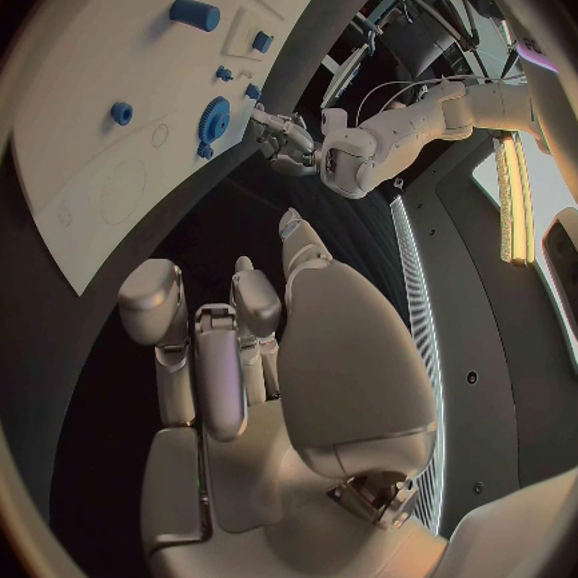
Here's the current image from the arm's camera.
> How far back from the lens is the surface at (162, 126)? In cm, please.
13.6
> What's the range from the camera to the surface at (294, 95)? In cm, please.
47.8
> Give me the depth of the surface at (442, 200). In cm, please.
170.0
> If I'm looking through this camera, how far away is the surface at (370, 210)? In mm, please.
1889
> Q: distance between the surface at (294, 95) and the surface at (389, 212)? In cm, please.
264.5
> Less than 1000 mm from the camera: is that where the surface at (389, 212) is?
No.
